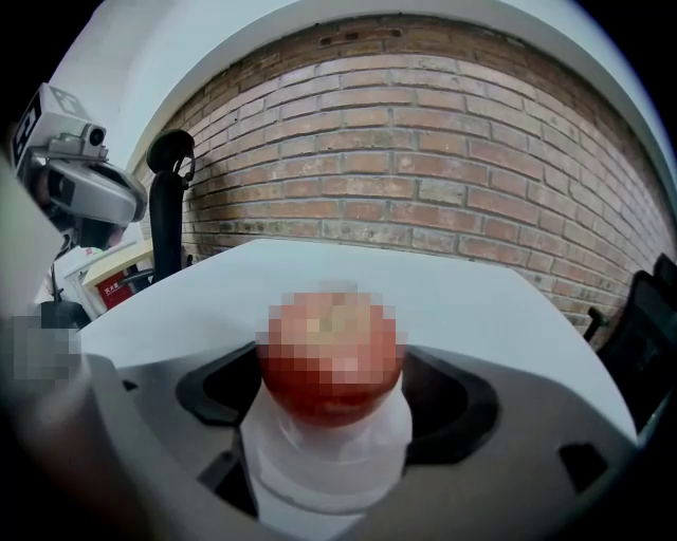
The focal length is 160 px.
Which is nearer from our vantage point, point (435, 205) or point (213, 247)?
point (435, 205)

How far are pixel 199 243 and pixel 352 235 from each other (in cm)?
84.6

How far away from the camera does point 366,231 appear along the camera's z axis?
0.421 meters

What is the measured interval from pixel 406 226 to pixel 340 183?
20.7cm

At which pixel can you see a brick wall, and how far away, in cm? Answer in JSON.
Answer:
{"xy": [423, 160], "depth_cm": 30.4}

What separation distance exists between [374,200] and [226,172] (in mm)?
560

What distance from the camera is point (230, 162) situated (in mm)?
465

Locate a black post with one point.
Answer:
[167, 206]

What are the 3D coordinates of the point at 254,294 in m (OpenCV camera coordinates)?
(-0.127, 0.037, 0.235)

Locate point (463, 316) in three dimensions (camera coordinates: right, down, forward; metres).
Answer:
(0.172, 0.061, 0.176)

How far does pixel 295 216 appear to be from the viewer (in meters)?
0.470

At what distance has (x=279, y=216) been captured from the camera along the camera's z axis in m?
0.488

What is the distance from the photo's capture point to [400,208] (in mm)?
369

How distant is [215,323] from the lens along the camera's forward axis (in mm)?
174

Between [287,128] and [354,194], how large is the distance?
11.42 inches

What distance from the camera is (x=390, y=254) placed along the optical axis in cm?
38.7

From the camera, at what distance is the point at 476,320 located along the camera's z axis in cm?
16.5

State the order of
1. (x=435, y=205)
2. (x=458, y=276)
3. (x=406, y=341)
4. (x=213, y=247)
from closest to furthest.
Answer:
(x=406, y=341), (x=458, y=276), (x=435, y=205), (x=213, y=247)

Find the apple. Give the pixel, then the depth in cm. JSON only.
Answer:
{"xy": [330, 360], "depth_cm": 5.3}

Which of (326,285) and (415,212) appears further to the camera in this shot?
(415,212)

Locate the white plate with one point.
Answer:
[329, 466]
